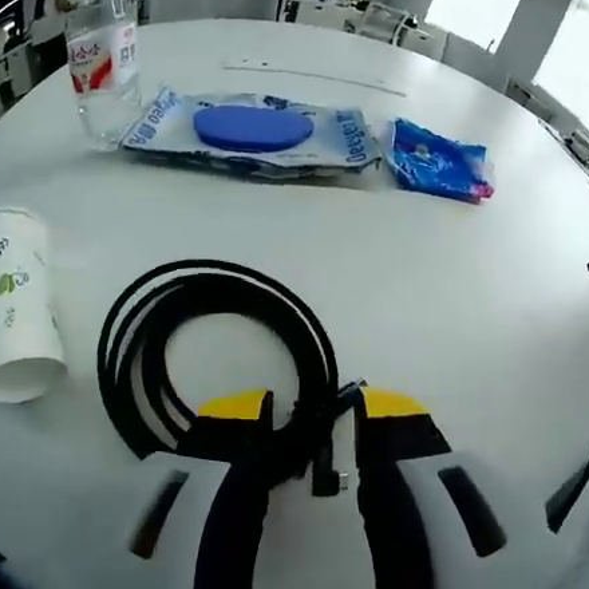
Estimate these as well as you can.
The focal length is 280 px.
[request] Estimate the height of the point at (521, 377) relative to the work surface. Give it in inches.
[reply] 0.0
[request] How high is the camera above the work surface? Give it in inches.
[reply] 5.4
